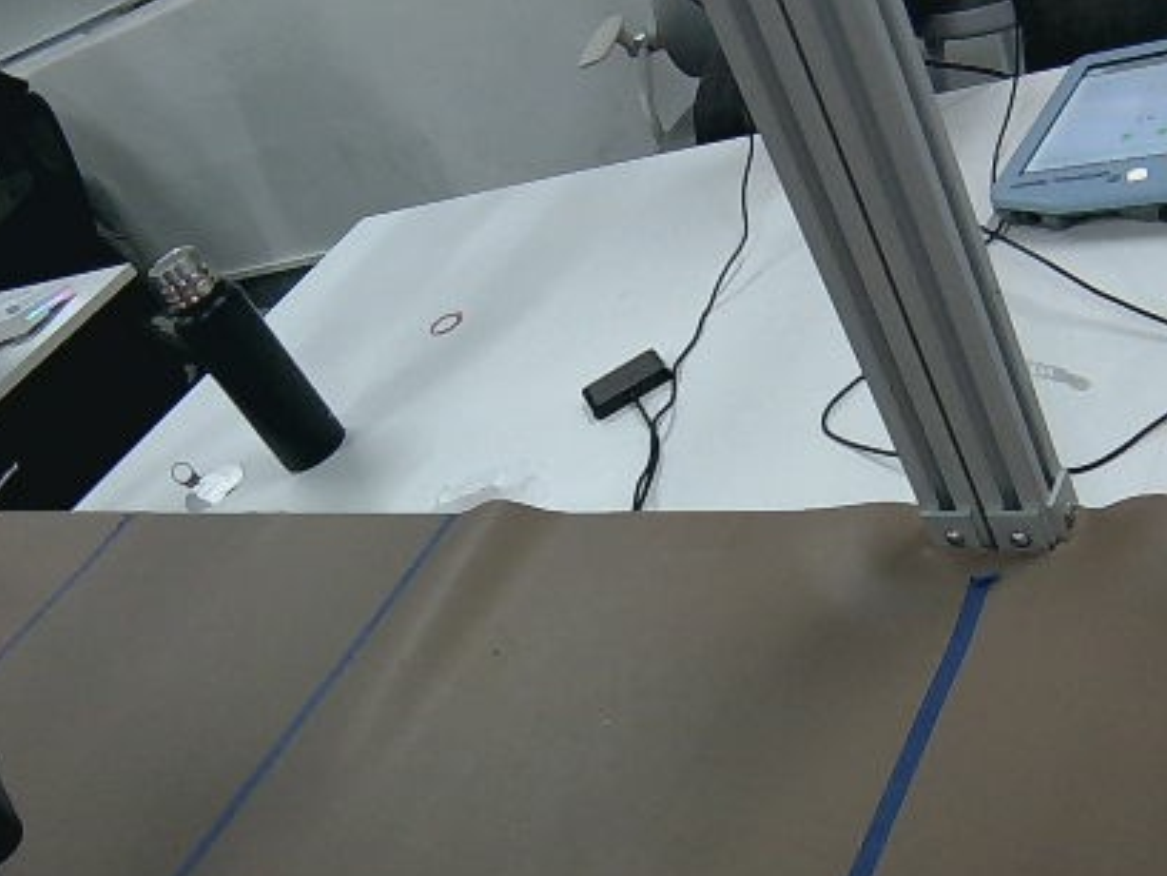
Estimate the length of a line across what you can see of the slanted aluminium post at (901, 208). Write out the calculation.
Physical size ≈ 6.4 cm
Endpoints: (811, 244), (962, 185)
Apparent size = √((962 − 811)² + (244 − 185)²) = 162 px
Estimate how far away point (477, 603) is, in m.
0.800
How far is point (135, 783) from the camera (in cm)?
82.6
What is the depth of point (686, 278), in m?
1.235
